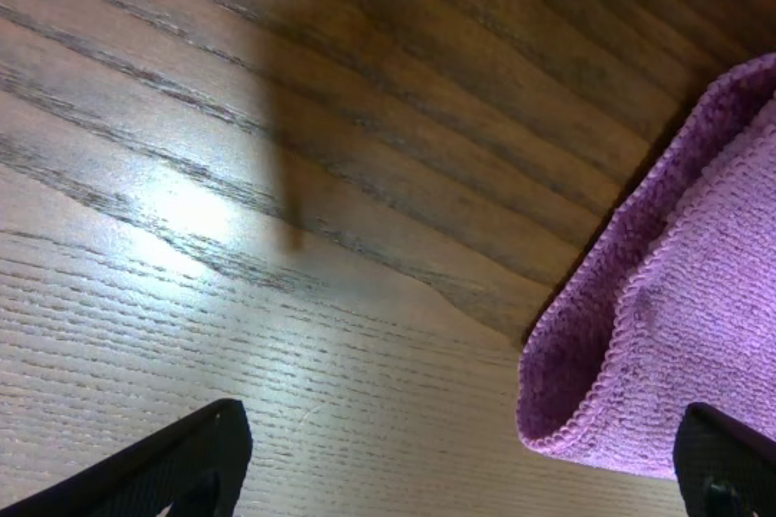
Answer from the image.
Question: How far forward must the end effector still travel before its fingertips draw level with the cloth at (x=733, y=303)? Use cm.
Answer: around 3.8 centimetres

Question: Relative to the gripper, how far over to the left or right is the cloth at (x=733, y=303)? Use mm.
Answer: 76 millimetres to the right

